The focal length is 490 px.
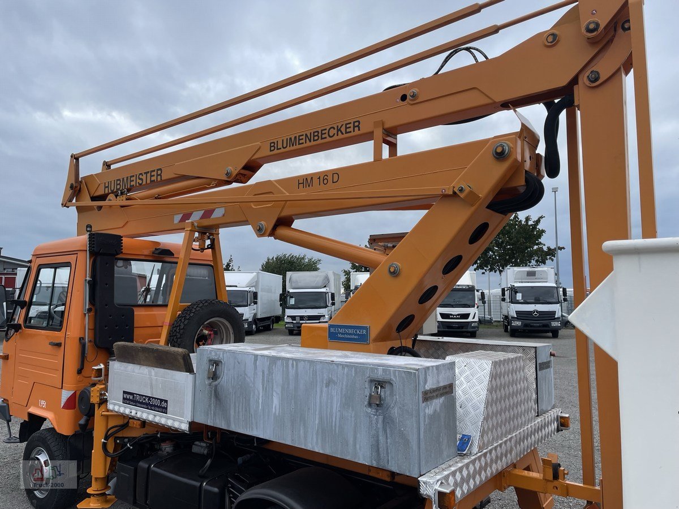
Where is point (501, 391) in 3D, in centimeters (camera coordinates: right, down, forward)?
(90, 76, 276)

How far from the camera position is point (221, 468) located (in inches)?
135

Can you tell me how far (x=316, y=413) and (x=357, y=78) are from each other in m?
2.63

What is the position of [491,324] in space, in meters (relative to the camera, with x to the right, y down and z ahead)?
(9.33, 4.28, 30.17)

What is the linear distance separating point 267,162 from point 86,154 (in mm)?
2562

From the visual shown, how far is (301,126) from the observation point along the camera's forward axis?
161 inches

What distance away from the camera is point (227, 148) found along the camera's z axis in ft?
15.1

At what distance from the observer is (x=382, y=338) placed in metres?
3.40

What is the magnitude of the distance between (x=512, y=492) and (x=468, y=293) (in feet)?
53.5

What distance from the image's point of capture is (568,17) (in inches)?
117

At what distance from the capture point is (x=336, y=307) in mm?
26016

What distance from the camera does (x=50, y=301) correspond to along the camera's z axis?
15.1ft

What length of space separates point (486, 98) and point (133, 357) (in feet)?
10.4

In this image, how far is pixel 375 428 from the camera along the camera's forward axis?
88.1 inches

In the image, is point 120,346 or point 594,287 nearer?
point 594,287

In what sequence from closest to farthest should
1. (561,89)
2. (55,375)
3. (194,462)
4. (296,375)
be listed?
(296,375) < (561,89) < (194,462) < (55,375)

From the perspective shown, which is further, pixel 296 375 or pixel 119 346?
pixel 119 346

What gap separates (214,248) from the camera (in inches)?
197

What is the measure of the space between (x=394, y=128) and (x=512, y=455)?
233 cm

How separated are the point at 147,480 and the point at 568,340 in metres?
20.6

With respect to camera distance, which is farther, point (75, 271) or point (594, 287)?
point (75, 271)

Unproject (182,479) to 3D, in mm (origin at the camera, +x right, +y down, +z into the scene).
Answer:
(-1079, 1546, 3389)

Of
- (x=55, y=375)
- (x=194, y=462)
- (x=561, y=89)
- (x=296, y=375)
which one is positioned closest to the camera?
(x=296, y=375)
